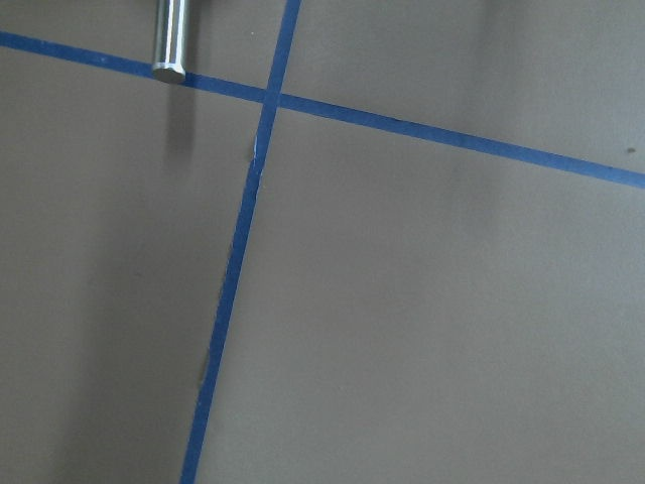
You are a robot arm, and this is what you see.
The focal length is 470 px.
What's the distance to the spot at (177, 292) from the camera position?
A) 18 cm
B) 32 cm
B)
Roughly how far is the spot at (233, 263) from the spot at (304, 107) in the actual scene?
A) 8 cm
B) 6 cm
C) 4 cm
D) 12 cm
D)
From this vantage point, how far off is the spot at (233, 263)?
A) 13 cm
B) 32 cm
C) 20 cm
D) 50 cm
B)
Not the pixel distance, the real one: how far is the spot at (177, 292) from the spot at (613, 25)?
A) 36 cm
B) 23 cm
A)
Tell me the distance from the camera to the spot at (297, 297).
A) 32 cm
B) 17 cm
A)
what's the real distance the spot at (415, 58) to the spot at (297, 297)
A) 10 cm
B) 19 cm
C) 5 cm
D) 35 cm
B)
